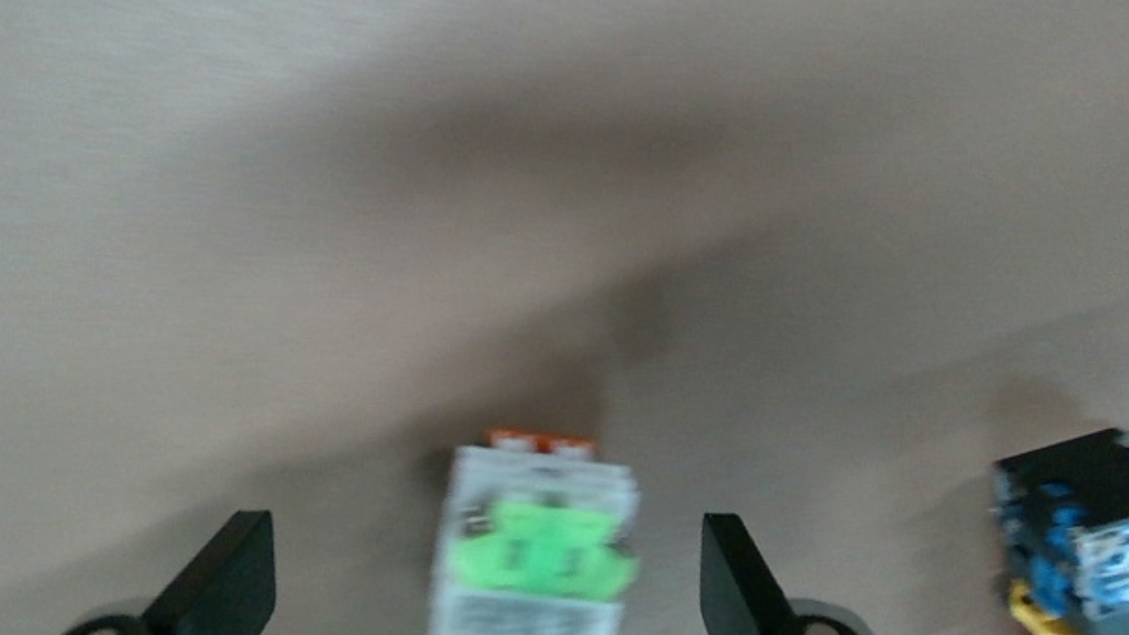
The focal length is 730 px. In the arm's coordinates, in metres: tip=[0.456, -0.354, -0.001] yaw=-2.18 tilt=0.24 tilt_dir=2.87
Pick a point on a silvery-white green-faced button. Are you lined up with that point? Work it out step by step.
Silvery-white green-faced button: pixel (534, 557)
Spot straight below the gripper: (490, 529)
Offset right in the image ~ 0.008 m
Offset up in the image ~ 0.006 m, after correcting for the viewing angle (in raw pixels, the point is below the landing spot)
Image right, in the arm's axes = (cos(yaw), sin(yaw)) = (cos(-2.18), sin(-2.18)) = (-0.572, -0.820)
Image up, in the arm's axes = (-sin(yaw), cos(yaw)) = (0.820, -0.572)
Move = offset right * image right + offset up * image up = 0.008 * (-0.572, -0.820) + 0.006 * (0.820, -0.572) = (0.000, -0.010) m
Target = tip + move = (0.456, -0.354) + (0.000, -0.010) = (0.456, -0.364) m
Length of the move = sqrt(0.000**2 + (-0.010)**2) = 0.010 m
Lined up (within 0.02 m)? 0.010 < 0.02, so yes
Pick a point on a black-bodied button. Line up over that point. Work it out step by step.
Black-bodied button: pixel (1071, 538)
Spot straight below the gripper: (490, 529)
Offset right in the image ~ 0.132 m
Offset up in the image ~ -0.006 m
Image right, in the arm's axes = (cos(yaw), sin(yaw)) = (cos(-2.18), sin(-2.18)) = (-0.572, -0.820)
Image up, in the arm's axes = (-sin(yaw), cos(yaw)) = (0.820, -0.572)
Move = offset right * image right + offset up * image up = 0.132 * (-0.572, -0.820) + (-0.006) * (0.820, -0.572) = (-0.080, -0.105) m
Target = tip + move = (0.456, -0.354) + (-0.080, -0.105) = (0.376, -0.459) m
Length of the move = sqrt((-0.080)**2 + (-0.105)**2) = 0.132 m
Lined up before the move (within 0.02 m)? 0.132 >= 0.02, so no
